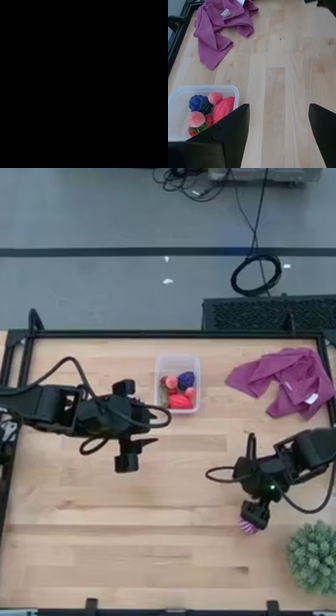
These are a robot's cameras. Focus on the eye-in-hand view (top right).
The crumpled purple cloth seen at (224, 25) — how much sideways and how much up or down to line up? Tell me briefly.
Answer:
Just 145 mm left and 72 mm up.
